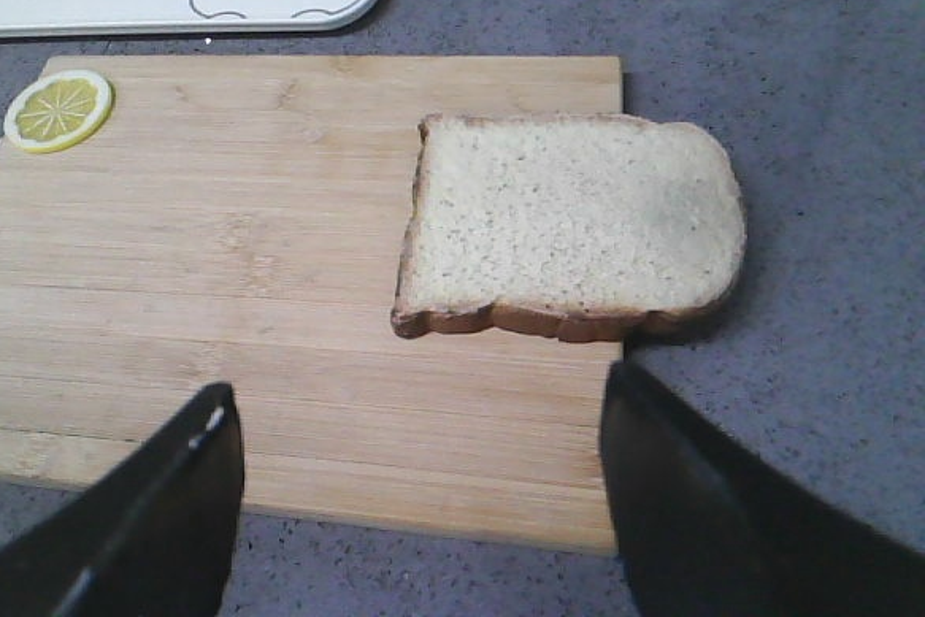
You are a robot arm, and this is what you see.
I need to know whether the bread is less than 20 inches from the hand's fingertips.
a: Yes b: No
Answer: a
